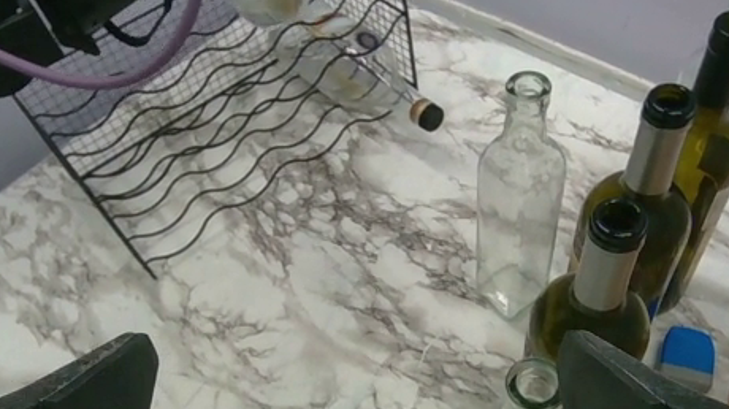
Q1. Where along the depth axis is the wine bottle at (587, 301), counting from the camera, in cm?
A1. 39.2

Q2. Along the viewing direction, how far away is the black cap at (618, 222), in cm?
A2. 35.2

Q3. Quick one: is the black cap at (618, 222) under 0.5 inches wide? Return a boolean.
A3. false

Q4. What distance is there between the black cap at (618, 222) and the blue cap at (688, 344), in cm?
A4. 29.3

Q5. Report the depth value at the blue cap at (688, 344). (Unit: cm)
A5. 59.0

